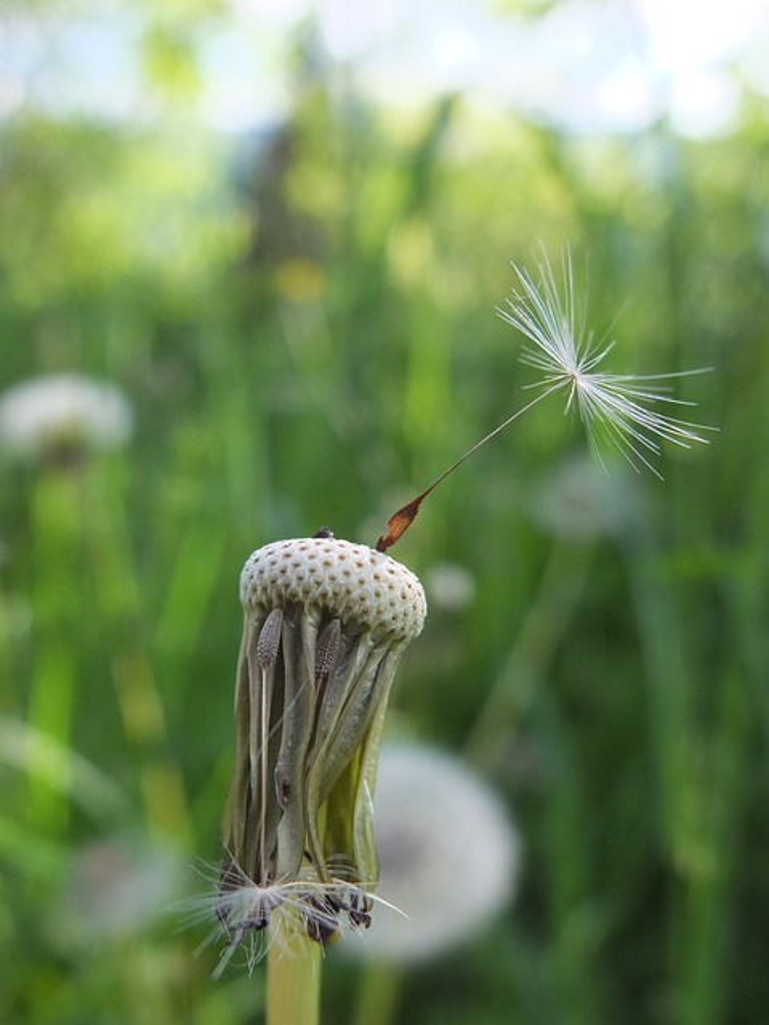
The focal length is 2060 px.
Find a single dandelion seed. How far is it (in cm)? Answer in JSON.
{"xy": [579, 381], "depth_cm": 9.3}
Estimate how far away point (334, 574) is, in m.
0.084
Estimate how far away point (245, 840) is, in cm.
8.8
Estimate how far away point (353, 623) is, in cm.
8.6
